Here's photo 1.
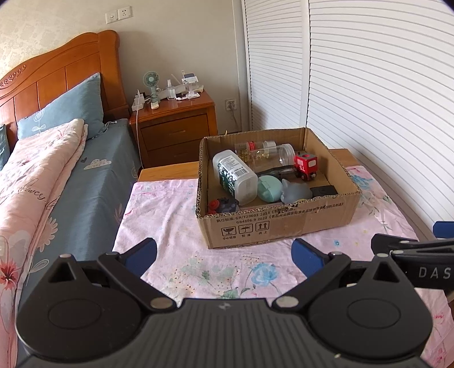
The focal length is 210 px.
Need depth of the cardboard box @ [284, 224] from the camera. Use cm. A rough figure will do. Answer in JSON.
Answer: {"answer_cm": 30}
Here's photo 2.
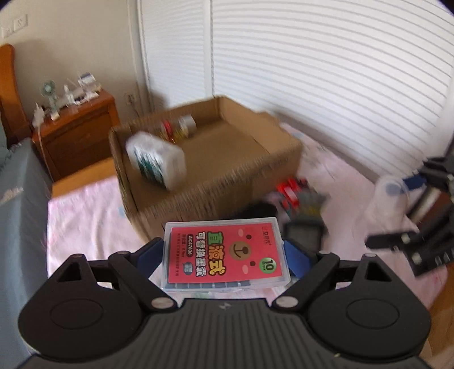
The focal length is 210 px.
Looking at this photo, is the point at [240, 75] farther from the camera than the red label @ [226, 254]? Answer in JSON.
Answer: {"answer": true}
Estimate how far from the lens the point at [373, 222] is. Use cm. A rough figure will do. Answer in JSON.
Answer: {"answer_cm": 27}
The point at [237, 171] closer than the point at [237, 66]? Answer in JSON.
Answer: {"answer": true}
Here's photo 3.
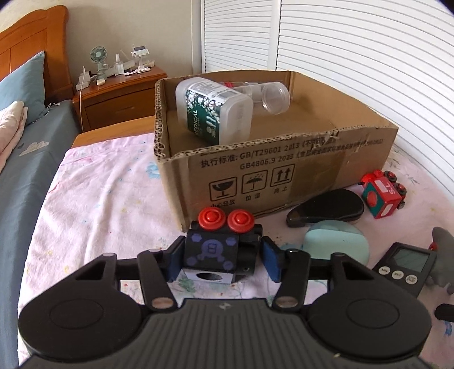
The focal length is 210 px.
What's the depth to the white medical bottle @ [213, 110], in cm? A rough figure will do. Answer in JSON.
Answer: {"answer_cm": 19}
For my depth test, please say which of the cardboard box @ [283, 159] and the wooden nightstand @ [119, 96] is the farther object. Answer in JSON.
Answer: {"answer": "wooden nightstand"}
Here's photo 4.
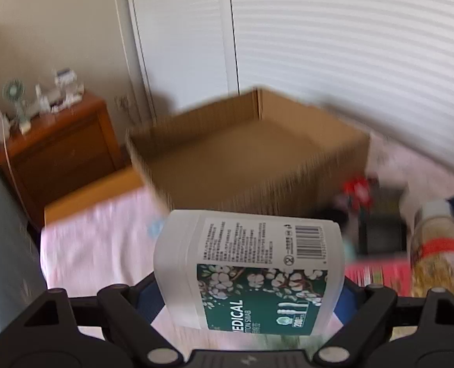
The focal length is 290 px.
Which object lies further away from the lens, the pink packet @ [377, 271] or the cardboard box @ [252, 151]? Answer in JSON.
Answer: {"answer": "cardboard box"}
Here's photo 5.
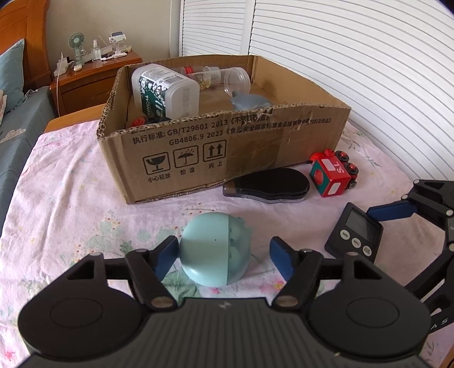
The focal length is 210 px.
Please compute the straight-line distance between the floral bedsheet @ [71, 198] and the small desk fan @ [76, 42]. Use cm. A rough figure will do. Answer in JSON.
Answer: {"answer_cm": 113}
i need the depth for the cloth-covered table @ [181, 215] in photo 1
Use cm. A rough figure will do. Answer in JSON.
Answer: {"answer_cm": 39}
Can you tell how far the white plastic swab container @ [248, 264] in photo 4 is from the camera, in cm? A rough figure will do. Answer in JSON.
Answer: {"answer_cm": 11}
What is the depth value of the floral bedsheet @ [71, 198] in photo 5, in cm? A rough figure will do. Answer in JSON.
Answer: {"answer_cm": 18}
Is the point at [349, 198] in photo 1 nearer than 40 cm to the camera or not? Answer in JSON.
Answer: {"answer": true}
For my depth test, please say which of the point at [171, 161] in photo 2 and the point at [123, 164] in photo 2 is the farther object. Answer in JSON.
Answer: {"answer": "point at [123, 164] in photo 2"}
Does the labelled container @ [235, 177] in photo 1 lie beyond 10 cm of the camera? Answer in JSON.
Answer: {"answer": true}
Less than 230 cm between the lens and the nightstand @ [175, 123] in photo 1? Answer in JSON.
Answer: {"answer": true}
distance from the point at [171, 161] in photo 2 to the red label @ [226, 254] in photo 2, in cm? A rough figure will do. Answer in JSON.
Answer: {"answer_cm": 17}
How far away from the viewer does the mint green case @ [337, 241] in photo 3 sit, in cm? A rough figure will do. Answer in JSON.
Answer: {"answer_cm": 14}
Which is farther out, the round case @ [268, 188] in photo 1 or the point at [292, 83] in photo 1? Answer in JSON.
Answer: {"answer": "point at [292, 83] in photo 1"}
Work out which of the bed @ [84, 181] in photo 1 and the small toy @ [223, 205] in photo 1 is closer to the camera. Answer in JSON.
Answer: {"answer": "small toy"}
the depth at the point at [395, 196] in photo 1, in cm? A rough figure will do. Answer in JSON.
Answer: {"answer_cm": 46}
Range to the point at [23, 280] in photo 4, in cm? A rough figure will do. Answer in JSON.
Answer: {"answer_cm": 56}
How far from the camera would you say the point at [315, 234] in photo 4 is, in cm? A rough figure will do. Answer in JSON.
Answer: {"answer_cm": 12}
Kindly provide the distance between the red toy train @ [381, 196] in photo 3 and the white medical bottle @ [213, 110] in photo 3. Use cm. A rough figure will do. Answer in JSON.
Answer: {"answer_cm": 19}
